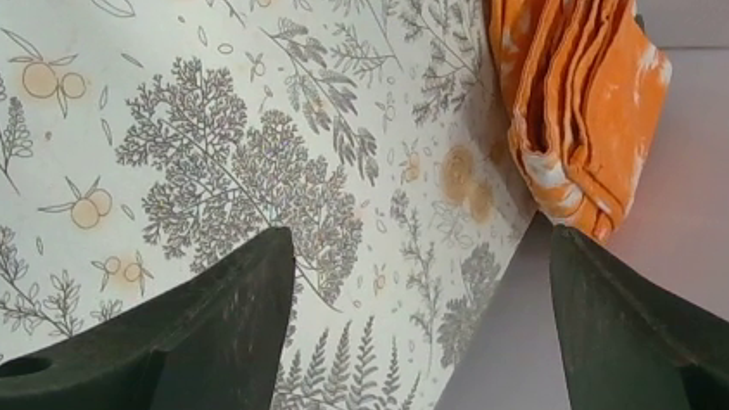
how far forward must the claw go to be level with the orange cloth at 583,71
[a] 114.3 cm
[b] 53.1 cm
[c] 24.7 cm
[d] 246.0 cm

[c] 24.7 cm

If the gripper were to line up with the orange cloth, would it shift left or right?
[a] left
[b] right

[b] right

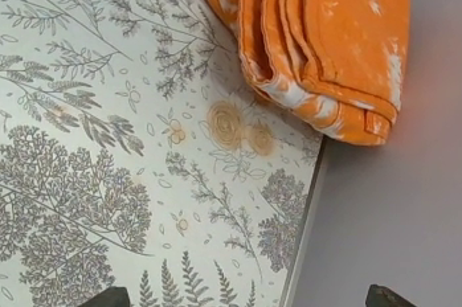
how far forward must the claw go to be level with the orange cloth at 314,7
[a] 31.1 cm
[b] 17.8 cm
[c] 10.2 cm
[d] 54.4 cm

[a] 31.1 cm

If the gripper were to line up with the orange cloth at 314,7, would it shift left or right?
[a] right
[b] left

[a] right

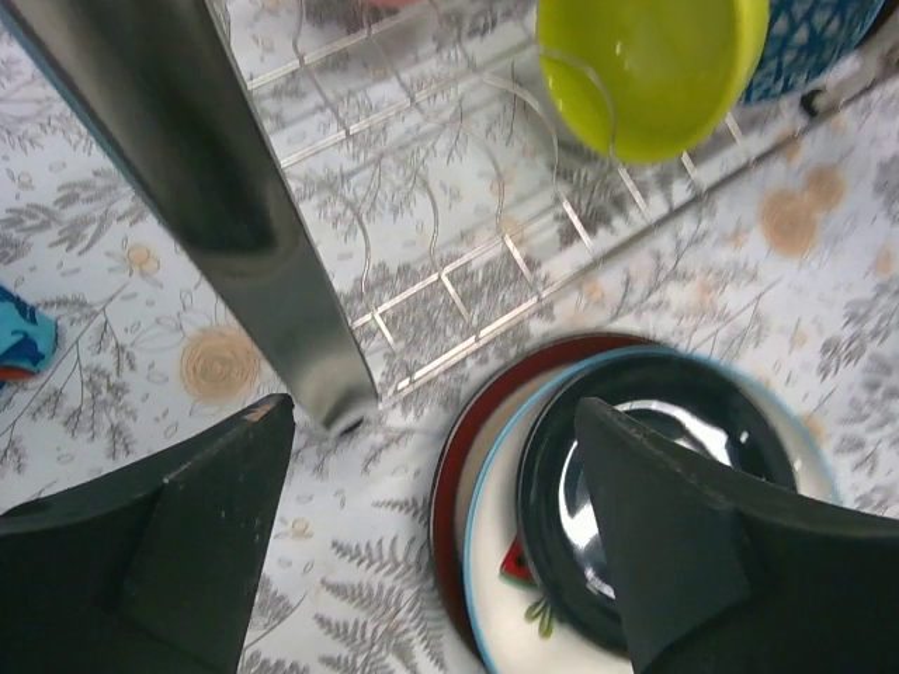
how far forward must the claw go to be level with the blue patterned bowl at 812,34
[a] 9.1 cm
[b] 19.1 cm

[b] 19.1 cm

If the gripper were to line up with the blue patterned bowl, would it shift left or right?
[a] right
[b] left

[a] right

